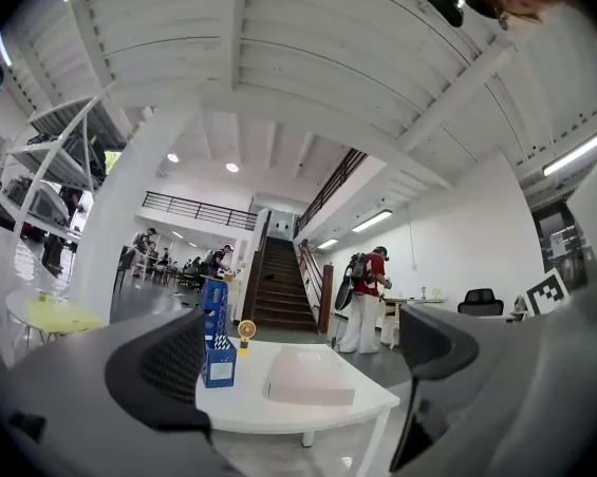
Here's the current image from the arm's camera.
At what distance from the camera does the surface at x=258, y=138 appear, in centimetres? Approximately 613.7 cm.
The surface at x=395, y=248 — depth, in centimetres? Approximately 300.2 cm.
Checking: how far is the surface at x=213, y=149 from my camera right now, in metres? Approximately 6.543 m.
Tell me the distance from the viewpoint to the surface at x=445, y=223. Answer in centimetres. Approximately 195.7 cm.
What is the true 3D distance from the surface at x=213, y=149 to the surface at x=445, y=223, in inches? Approximately 348.5 in.
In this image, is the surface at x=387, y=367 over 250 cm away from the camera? No.
